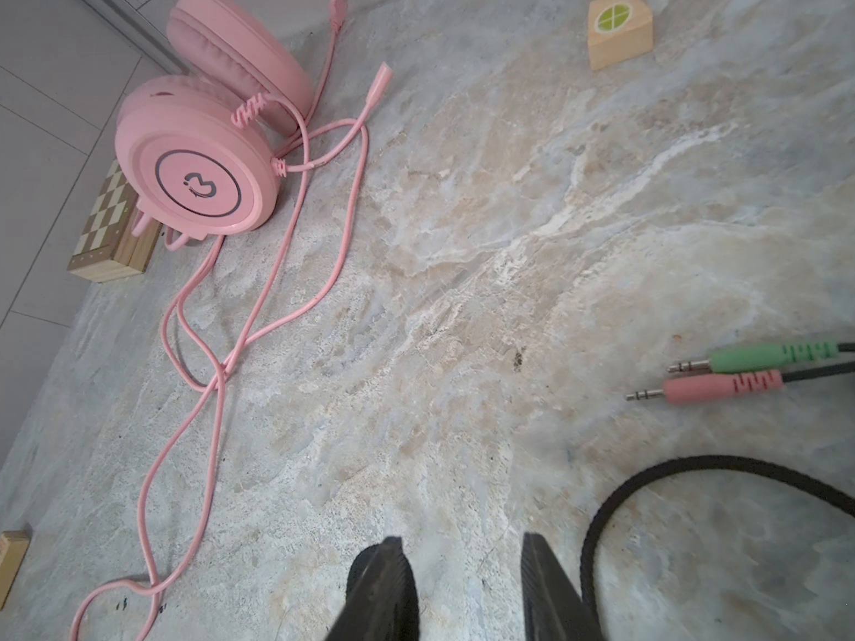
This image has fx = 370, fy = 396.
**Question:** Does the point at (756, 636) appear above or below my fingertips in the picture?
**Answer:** Below

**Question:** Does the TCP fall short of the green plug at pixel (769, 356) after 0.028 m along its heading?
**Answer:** Yes

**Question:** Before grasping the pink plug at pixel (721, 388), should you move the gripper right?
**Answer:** Yes

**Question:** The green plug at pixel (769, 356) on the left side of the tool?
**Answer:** No

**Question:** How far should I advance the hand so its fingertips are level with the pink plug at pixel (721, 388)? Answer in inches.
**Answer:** 1.9 in

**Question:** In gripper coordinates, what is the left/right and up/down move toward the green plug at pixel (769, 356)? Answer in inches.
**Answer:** 4.2 in to the right and 1.1 in up

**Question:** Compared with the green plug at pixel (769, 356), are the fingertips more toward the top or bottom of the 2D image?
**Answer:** Bottom

